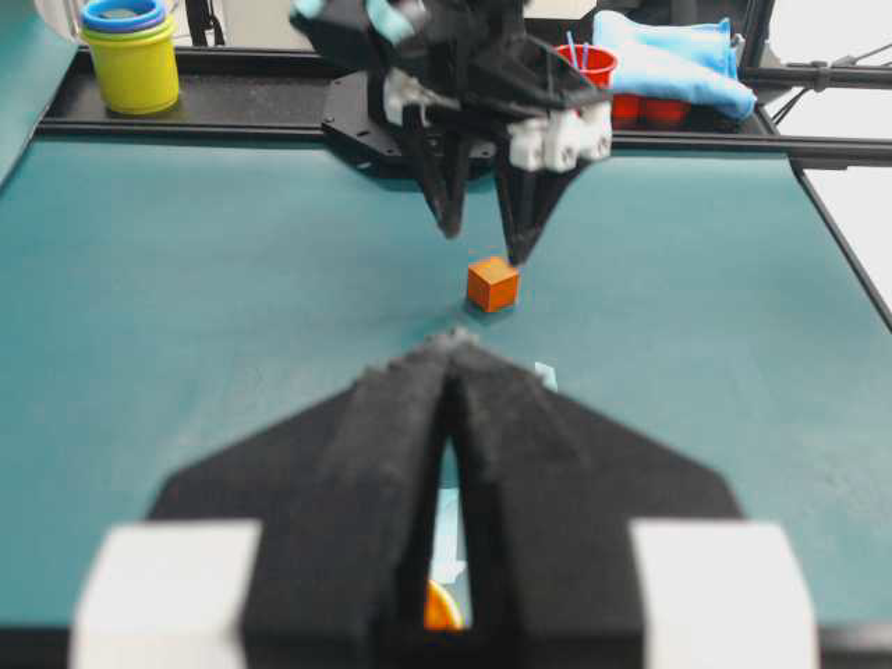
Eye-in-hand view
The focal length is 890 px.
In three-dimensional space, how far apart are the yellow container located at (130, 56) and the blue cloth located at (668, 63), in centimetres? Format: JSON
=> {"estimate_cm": 44.9}
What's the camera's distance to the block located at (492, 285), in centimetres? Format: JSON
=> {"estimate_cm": 53.7}
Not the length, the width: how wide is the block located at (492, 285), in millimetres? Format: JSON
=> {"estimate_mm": 32}
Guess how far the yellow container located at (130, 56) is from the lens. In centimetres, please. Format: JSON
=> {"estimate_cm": 71.6}
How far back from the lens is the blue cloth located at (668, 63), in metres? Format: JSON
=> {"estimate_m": 0.759}
